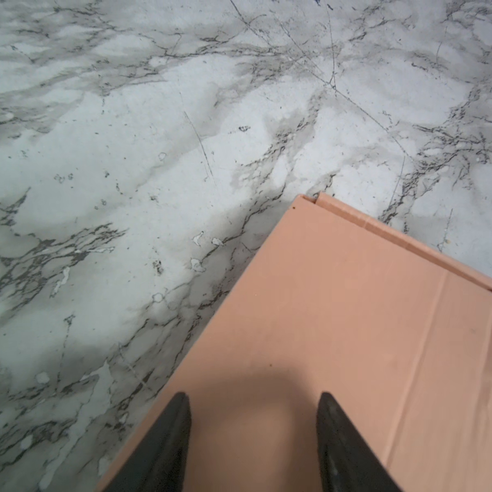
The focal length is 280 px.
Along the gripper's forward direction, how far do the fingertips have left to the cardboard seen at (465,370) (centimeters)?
Roughly 2 centimetres
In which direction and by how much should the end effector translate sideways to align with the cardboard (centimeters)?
Right by 9 centimetres
